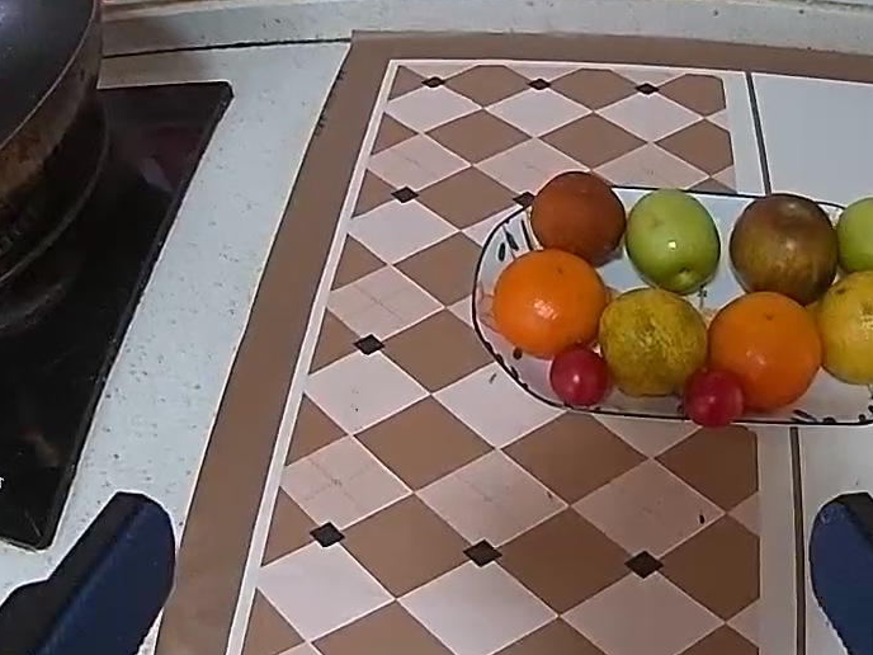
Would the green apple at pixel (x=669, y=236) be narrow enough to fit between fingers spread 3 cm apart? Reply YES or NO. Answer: NO.
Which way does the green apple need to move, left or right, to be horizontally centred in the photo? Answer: Left.
